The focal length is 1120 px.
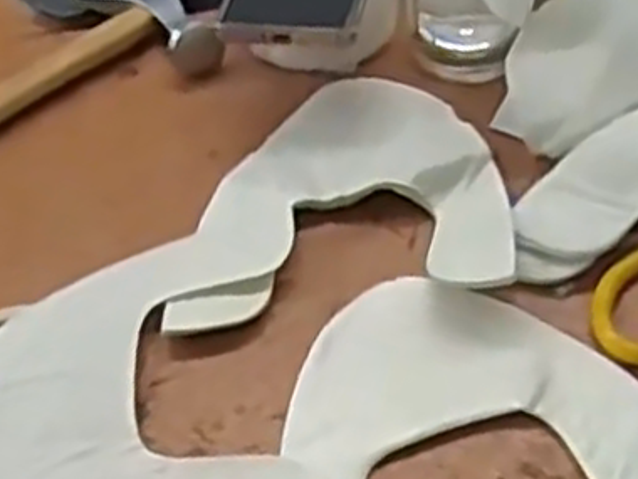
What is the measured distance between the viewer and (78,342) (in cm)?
52.7

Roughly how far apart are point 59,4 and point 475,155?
0.353m

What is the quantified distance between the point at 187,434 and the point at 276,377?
4.8 cm

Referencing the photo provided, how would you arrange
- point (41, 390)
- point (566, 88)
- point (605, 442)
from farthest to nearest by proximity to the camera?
point (566, 88), point (41, 390), point (605, 442)

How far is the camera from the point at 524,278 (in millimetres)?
531

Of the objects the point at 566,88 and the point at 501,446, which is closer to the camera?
the point at 501,446

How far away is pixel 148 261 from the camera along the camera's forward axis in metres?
0.559

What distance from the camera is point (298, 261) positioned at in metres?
0.554

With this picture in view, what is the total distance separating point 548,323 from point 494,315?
0.083ft

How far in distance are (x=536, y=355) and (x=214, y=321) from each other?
0.151 metres

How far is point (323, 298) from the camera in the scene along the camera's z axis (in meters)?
0.538

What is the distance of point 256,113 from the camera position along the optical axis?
2.095 feet

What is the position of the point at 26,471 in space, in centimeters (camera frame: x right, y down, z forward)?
(-12.6, 10.0, 48.2)

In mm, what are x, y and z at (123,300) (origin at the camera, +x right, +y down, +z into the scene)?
(-94, 29, 541)

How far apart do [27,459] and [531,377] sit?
0.731ft

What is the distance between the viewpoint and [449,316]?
0.521 metres

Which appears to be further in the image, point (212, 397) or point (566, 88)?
point (566, 88)

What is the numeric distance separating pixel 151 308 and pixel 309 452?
0.110 metres

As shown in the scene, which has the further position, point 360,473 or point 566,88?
point 566,88

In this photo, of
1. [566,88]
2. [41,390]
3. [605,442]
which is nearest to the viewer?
[605,442]

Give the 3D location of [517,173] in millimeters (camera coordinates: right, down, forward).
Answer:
(102, -33, 573)

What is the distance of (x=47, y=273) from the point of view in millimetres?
561

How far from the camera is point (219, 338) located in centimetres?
52.5
